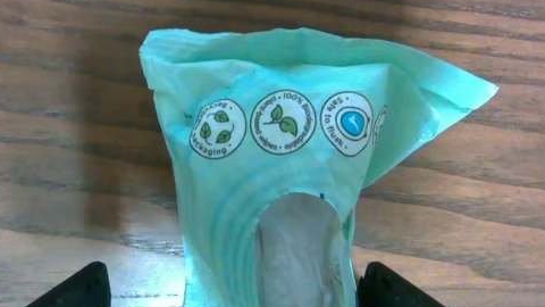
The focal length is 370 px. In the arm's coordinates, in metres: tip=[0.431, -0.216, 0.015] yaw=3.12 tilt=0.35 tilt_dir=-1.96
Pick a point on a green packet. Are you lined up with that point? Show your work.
Green packet: at (299, 108)
Where the gripper would land: (228, 284)
Offset right in the image: about 0.014 m
Offset up in the image: about 0.045 m
Image right, in the arm's axes = (cos(yaw), sin(yaw)) = (cos(3.12), sin(3.12)) = (-1.000, 0.022)
Image up, in the arm's axes = (-sin(yaw), cos(yaw)) = (-0.022, -1.000)
Move = offset right * image right + offset up * image up = 0.014 * (-1.000, 0.022) + 0.045 * (-0.022, -1.000) = (-0.015, -0.045) m
New position = tip + move = (0.431, -0.216) + (-0.015, -0.045) = (0.416, -0.261) m
Distance to move = sqrt((-0.015)^2 + (-0.045)^2) = 0.047 m
Lined up (within 0.02 m)? 0.047 >= 0.02, so no
